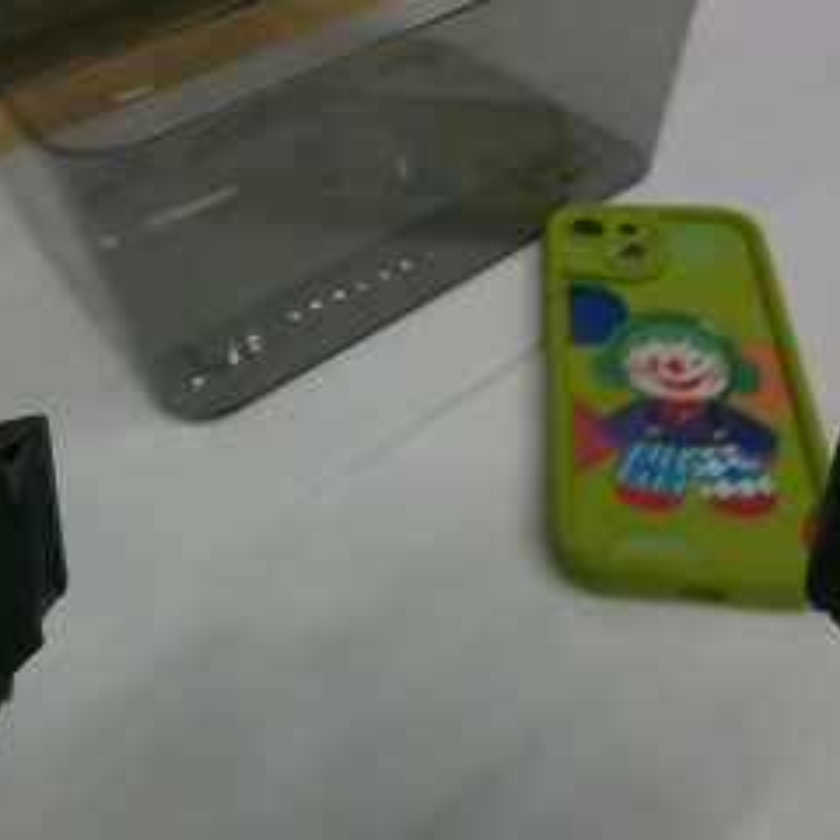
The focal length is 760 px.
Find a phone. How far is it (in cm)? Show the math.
Position in the image: (673, 404)
Endpoints: (547, 406), (813, 406)
Span in pixels = 813 − 547 = 266 px
Actual span ≈ 7.6 cm
Depth = focal length × actual span ÷ span in pixels = 760 × 7.6 ÷ 266 = 21.7 cm
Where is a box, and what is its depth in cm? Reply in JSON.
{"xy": [323, 173], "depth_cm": 20.4}
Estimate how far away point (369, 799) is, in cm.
17.3
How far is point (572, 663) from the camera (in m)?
0.19
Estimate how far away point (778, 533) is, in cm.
19.5
